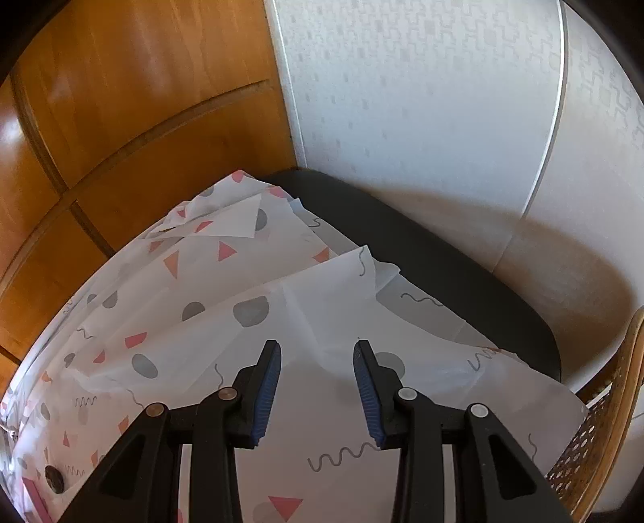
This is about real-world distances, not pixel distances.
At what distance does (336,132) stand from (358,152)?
52 millimetres

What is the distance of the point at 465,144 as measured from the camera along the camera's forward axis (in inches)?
7.71

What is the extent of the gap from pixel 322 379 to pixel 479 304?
0.580 feet

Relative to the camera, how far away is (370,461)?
0.15 meters

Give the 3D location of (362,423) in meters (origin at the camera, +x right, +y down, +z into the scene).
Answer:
(0.036, 0.113, 0.171)

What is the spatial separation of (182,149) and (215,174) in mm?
78

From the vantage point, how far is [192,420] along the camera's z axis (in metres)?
0.07

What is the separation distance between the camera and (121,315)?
0.791 feet

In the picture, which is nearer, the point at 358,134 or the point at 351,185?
the point at 358,134

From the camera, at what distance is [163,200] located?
330mm

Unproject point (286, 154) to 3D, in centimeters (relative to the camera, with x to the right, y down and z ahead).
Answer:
(-5.9, -24.9, 44.0)

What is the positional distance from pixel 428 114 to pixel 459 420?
0.918ft

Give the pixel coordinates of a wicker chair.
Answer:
(604, 423)

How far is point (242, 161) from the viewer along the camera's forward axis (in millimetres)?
385

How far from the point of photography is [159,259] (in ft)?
0.88

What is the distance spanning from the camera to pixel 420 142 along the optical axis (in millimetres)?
240

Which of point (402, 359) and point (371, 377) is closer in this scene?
point (371, 377)

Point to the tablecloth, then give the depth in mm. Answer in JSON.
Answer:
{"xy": [201, 342], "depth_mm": 191}

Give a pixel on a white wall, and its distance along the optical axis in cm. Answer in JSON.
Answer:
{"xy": [423, 101], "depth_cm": 19.8}

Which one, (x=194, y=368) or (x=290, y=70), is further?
(x=290, y=70)
